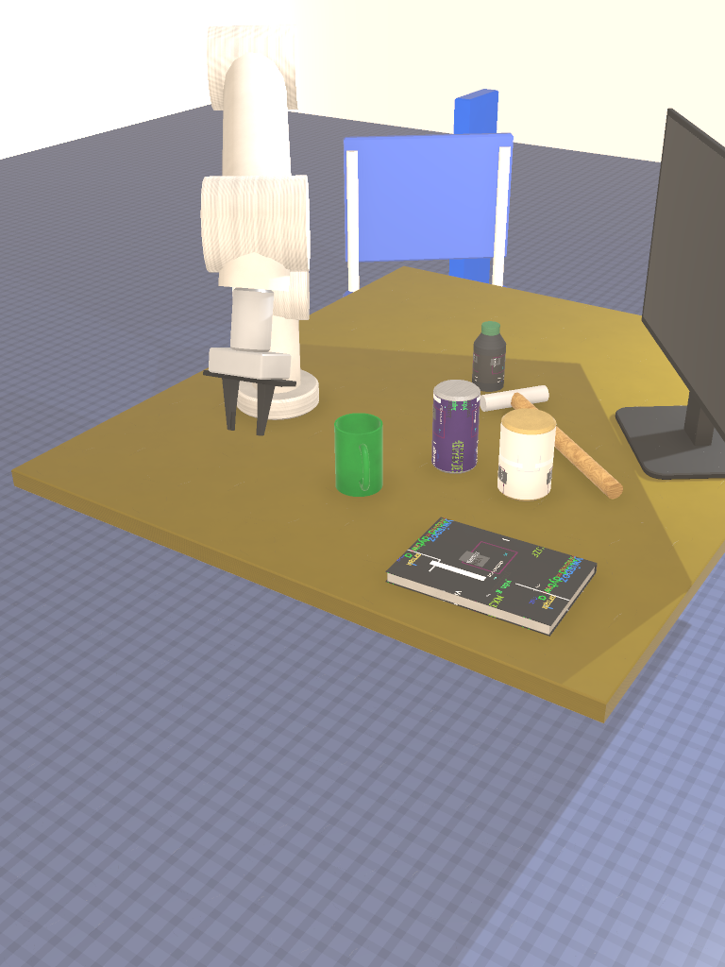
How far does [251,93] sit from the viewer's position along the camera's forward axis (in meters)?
1.339

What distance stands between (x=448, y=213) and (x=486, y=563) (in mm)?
1664

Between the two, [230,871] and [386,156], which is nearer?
[230,871]

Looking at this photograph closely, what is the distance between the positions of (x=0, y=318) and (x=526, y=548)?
3096 mm

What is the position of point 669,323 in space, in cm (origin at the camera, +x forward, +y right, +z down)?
(172.7, 47.5, -24.7)

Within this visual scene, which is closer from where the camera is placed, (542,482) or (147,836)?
(542,482)

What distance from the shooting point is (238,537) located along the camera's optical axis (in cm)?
146.5

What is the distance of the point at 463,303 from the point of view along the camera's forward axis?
7.224ft

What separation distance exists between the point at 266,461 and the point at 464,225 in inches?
56.28

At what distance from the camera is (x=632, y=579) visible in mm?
1375

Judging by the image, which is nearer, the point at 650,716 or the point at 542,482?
the point at 542,482

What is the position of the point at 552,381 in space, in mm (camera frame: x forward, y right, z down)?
(1879, 320, -171)

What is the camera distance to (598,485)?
5.090ft

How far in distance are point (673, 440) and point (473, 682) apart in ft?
2.599

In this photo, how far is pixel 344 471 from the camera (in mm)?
1542

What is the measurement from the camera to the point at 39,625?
8.006 ft

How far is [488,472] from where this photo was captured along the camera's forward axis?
1611mm
